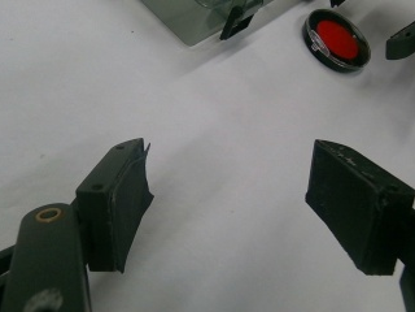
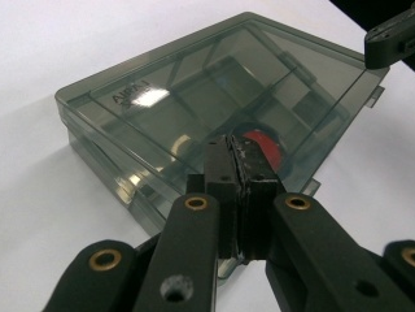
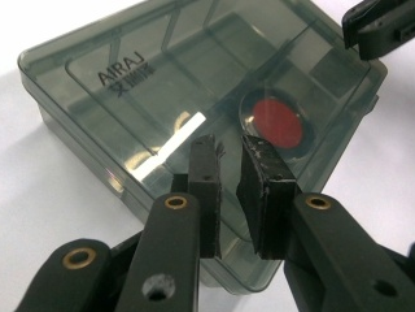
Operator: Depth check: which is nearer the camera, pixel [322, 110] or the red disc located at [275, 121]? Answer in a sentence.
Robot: From the camera's viewpoint, the closer of pixel [322, 110] and the red disc located at [275, 121] is the red disc located at [275, 121].
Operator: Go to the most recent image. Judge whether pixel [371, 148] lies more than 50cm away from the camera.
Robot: No.
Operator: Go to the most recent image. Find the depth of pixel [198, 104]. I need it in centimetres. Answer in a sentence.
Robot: The depth of pixel [198, 104] is 19cm.
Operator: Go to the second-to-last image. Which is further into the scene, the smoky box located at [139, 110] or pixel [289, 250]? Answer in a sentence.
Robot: Ranking the smoky box located at [139, 110] and pixel [289, 250] by depth, the farther comes out as the smoky box located at [139, 110].
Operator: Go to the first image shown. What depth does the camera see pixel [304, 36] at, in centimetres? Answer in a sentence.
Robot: The distance between the lens and pixel [304, 36] is 23cm.
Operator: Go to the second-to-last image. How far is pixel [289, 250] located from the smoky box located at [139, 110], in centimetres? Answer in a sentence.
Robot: The real-world distance between pixel [289, 250] and the smoky box located at [139, 110] is approximately 17cm.
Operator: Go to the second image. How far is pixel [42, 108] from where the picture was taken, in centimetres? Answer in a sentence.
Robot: Pixel [42, 108] has a depth from the camera of 19cm.
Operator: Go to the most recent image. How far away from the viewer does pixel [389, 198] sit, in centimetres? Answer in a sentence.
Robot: Measured from the camera, pixel [389, 198] is 22cm away.
